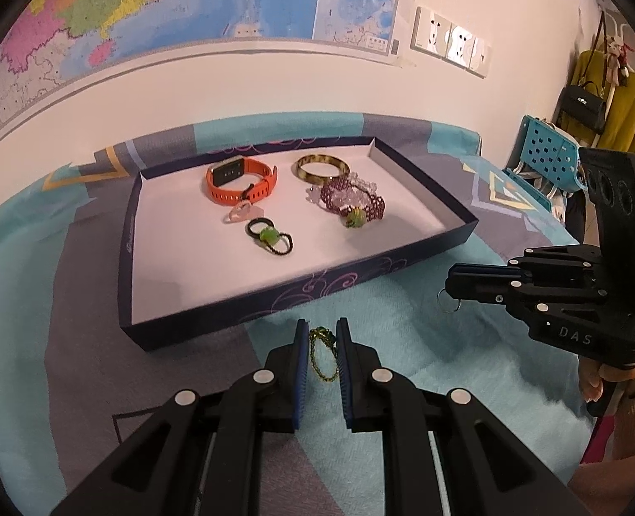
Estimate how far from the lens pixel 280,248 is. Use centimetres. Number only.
19.8
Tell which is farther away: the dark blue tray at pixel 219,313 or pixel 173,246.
pixel 173,246
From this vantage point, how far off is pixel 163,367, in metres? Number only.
0.124
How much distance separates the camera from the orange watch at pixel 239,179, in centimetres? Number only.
25.9
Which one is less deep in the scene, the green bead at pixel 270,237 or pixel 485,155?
green bead at pixel 270,237
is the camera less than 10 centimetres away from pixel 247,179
Nope.
